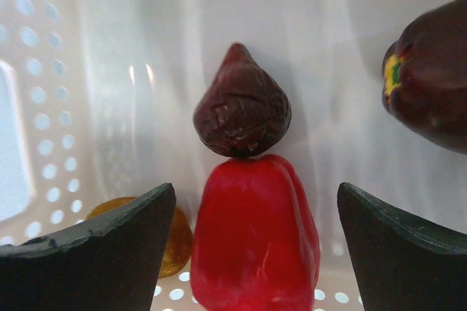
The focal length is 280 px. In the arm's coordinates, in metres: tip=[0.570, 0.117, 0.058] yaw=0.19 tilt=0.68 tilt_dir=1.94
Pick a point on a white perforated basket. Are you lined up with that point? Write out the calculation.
White perforated basket: at (98, 67)
Where the gripper would land if lowered straight down: (255, 188)
Error right in the image ≈ -0.107 m
Error up in the image ≈ 0.067 m
Image right, in the arm's axes = (cos(yaw), sin(yaw)) = (cos(0.19), sin(0.19)) = (0.982, 0.189)
Image up, in the arm's axes = (-sin(yaw), cos(yaw)) = (-0.189, 0.982)
Move = error right · image right + error up · image up = -0.107 · (0.982, 0.189) + 0.067 · (-0.189, 0.982) = (-0.118, 0.046) m
Goal = tip + move = (0.570, 0.117) + (-0.118, 0.046) = (0.452, 0.163) m
Distance to move = √((-0.118)² + 0.046²) = 0.127 m
Lined up (within 0.02 m)? 0.127 ≥ 0.02, so no
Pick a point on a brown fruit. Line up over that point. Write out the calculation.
Brown fruit: at (241, 115)
Where the gripper would land if lowered straight down: (255, 188)
Error right in the image ≈ -0.005 m
Error up in the image ≈ 0.040 m
Image right, in the arm's axes = (cos(yaw), sin(yaw)) = (cos(0.19), sin(0.19)) = (0.982, 0.189)
Image up, in the arm's axes = (-sin(yaw), cos(yaw)) = (-0.189, 0.982)
Move = error right · image right + error up · image up = -0.005 · (0.982, 0.189) + 0.040 · (-0.189, 0.982) = (-0.012, 0.038) m
Goal = tip + move = (0.570, 0.117) + (-0.012, 0.038) = (0.558, 0.155) m
Distance to move = √((-0.012)² + 0.038²) = 0.040 m
Lined up before moving (within 0.02 m)? 0.040 ≥ 0.02, so no
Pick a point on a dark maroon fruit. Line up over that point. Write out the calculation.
Dark maroon fruit: at (455, 66)
Where the gripper would land if lowered straight down: (255, 188)
Error right in the image ≈ 0.081 m
Error up in the image ≈ 0.060 m
Image right, in the arm's axes = (cos(yaw), sin(yaw)) = (cos(0.19), sin(0.19)) = (0.982, 0.189)
Image up, in the arm's axes = (-sin(yaw), cos(yaw)) = (-0.189, 0.982)
Move = error right · image right + error up · image up = 0.081 · (0.982, 0.189) + 0.060 · (-0.189, 0.982) = (0.068, 0.074) m
Goal = tip + move = (0.570, 0.117) + (0.068, 0.074) = (0.638, 0.191) m
Distance to move = √(0.068² + 0.074²) = 0.100 m
Lined up before moving (within 0.02 m)? 0.100 ≥ 0.02, so no
